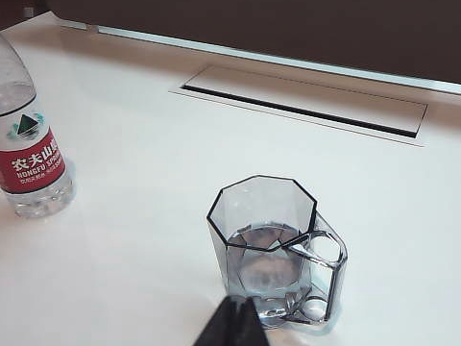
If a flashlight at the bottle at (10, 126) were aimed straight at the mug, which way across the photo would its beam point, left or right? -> right
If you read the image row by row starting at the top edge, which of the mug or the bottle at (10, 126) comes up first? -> the bottle
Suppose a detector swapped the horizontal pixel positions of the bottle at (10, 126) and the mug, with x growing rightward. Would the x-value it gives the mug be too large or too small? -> too small
